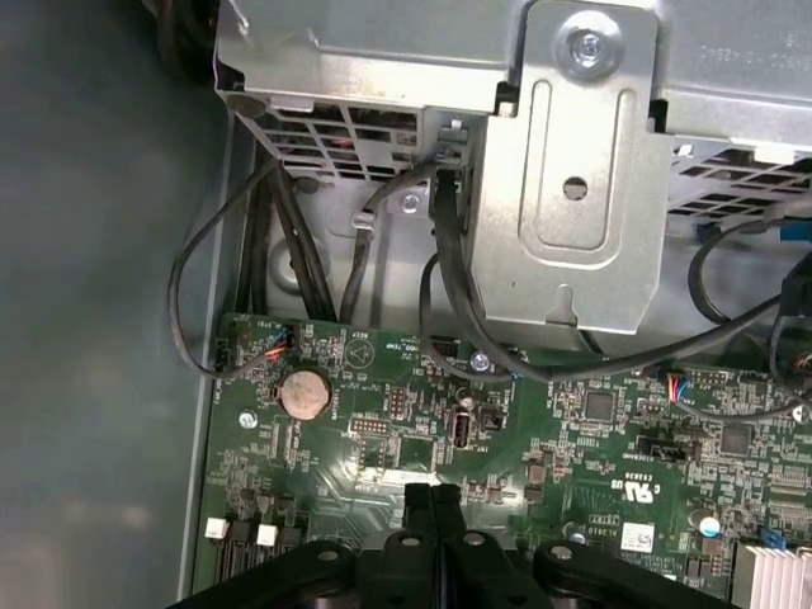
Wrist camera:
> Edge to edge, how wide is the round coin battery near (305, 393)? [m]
0.021 meters
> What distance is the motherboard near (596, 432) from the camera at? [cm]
20.9 centimeters
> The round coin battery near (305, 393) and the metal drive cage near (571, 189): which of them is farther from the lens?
the round coin battery
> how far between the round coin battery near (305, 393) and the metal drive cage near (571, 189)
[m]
0.130 meters
